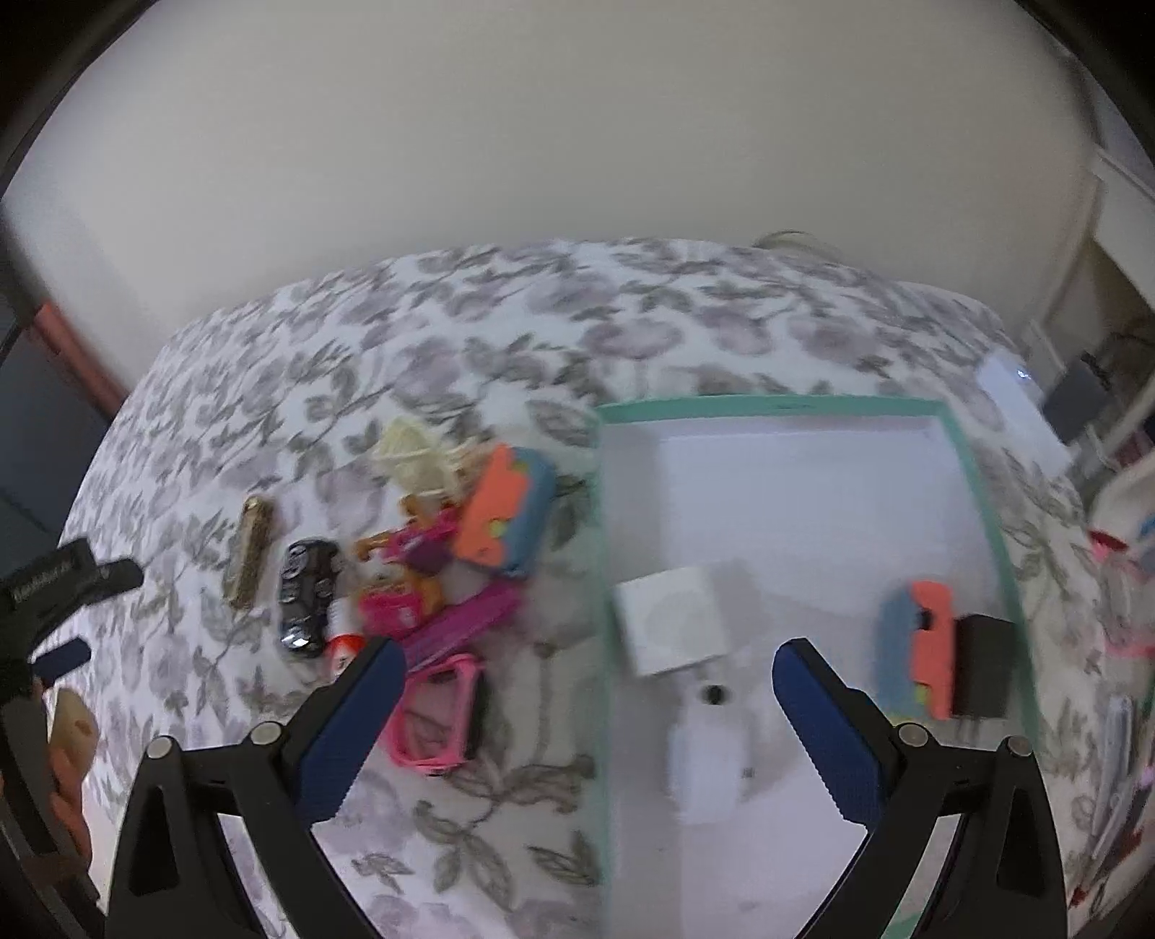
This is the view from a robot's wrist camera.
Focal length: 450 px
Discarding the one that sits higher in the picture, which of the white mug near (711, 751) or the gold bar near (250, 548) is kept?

The white mug

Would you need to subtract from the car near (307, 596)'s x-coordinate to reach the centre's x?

No

